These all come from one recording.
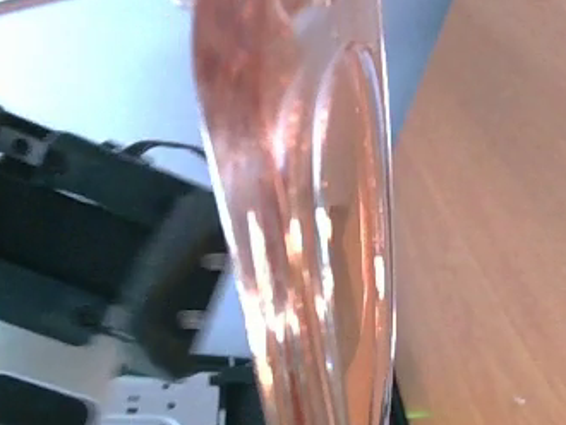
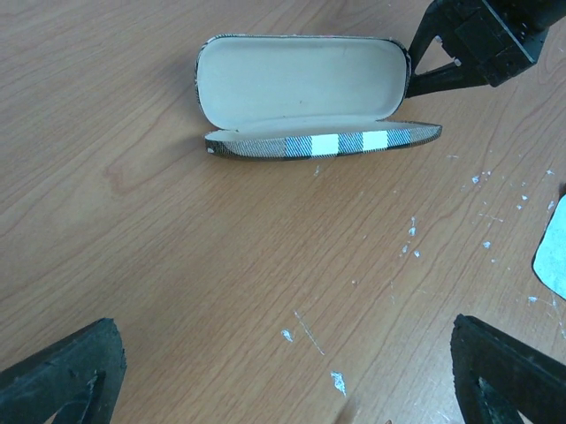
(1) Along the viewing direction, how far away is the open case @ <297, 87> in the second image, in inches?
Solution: The depth is 9.9 in.
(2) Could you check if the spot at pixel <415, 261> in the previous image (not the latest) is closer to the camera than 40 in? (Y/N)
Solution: Y
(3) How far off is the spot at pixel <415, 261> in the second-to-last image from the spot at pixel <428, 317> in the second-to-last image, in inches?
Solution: It's about 2.4 in.
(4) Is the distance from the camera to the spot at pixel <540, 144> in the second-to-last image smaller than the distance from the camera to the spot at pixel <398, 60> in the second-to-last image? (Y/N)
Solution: Y
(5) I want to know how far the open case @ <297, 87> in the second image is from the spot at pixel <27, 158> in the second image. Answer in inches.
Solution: It's about 7.2 in.
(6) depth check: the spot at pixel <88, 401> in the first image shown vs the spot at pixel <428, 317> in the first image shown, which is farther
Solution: The farther one is the spot at pixel <428, 317> in the first image shown.
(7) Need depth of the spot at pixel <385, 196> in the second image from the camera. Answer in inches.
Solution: Somewhere near 10.0 in.
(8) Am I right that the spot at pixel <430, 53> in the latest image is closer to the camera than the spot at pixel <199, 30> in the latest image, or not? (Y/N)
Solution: N
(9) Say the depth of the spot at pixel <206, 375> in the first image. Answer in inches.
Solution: Looks like 21.1 in.
